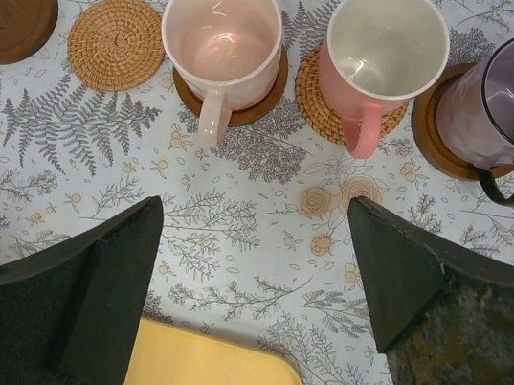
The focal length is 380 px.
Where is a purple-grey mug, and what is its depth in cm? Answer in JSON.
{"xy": [488, 119], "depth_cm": 25.3}
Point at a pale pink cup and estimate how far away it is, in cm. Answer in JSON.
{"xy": [384, 54], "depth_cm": 32.5}
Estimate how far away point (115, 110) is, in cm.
36.2
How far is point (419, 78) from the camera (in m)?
0.269
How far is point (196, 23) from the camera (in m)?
0.309
